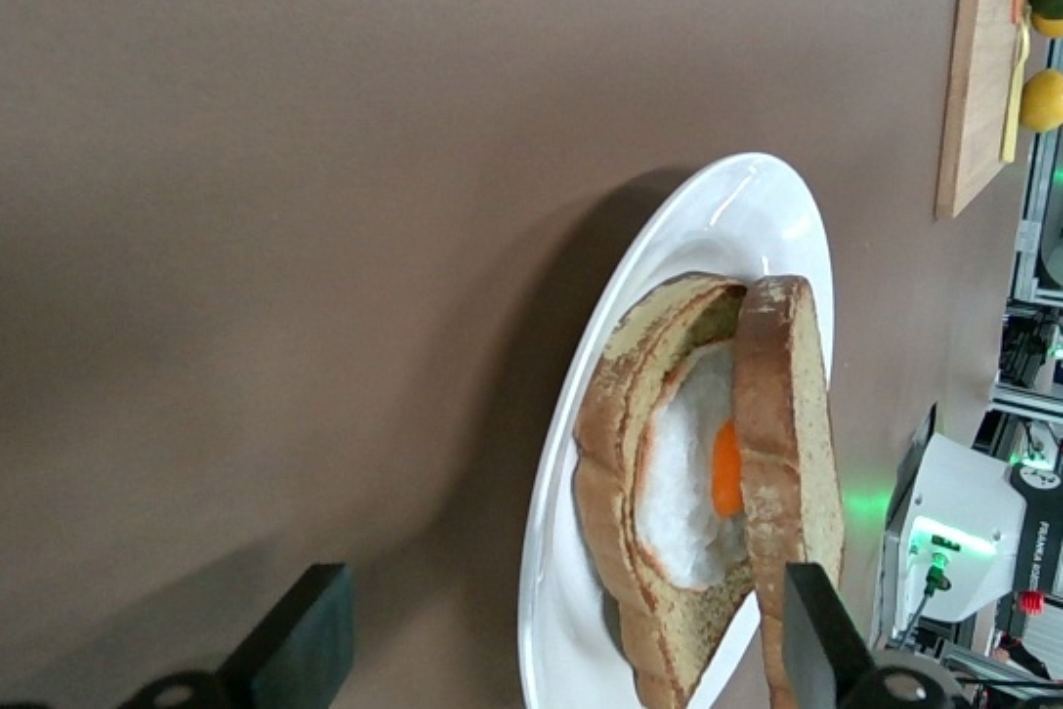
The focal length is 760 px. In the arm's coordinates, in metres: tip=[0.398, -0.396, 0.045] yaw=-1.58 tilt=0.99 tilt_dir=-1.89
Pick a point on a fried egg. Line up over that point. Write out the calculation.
Fried egg: at (704, 471)
Where the gripper would land: (407, 505)
Offset right in the picture: about 0.095 m
Offset up in the picture: about -0.030 m, ignoring height (the point only appears above the landing spot because of the viewpoint)
Picture right, in the arm's axes = (cos(yaw), sin(yaw)) = (cos(-1.58), sin(-1.58)) = (-0.009, -1.000)
Picture up, in the arm's axes = (-sin(yaw), cos(yaw)) = (1.000, -0.009)
Move = offset right * picture right + offset up * picture up = 0.095 * (-0.009, -1.000) + (-0.030) * (1.000, -0.009) = (-0.031, -0.095) m
Goal = tip + move = (0.398, -0.396) + (-0.031, -0.095) = (0.367, -0.491) m
Distance to move = sqrt((-0.031)^2 + (-0.095)^2) = 0.100 m
Lined up already (within 0.02 m)? 0.100 >= 0.02, so no
